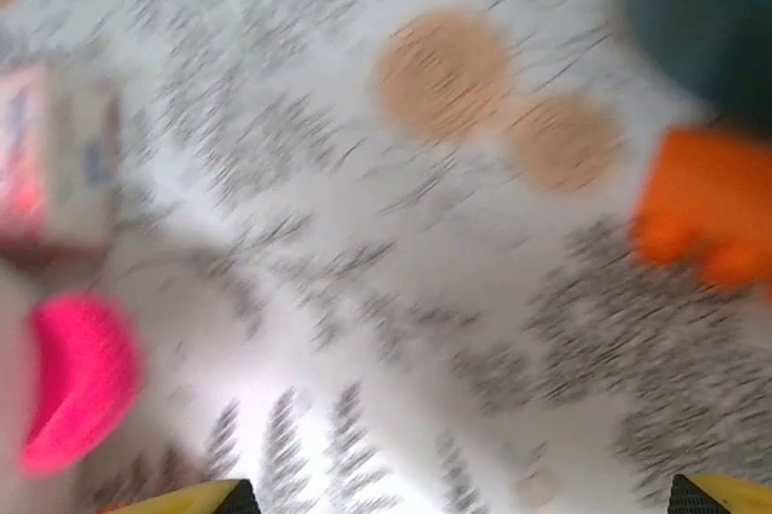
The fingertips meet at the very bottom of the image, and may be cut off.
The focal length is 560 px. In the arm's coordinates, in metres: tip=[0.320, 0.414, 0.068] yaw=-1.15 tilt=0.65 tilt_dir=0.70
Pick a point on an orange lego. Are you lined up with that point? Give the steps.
Orange lego: pixel (769, 214)
Going straight down, the gripper lands at: (503, 465)
Error right in the image ≈ 0.058 m
Error up in the image ≈ 0.052 m
Image right, in the arm's axes = (cos(yaw), sin(yaw)) = (cos(-1.15), sin(-1.15)) = (0.408, -0.913)
Image up, in the arm's axes = (-sin(yaw), cos(yaw)) = (0.913, 0.408)
Move = error right · image right + error up · image up = 0.058 · (0.408, -0.913) + 0.052 · (0.913, 0.408) = (0.071, -0.032) m
Goal = tip + move = (0.320, 0.414) + (0.071, -0.032) = (0.391, 0.382) m
Length of the move = √(0.071² + (-0.032)²) = 0.078 m
Lined up (within 0.02 m)? 0.078 ≥ 0.02, so no
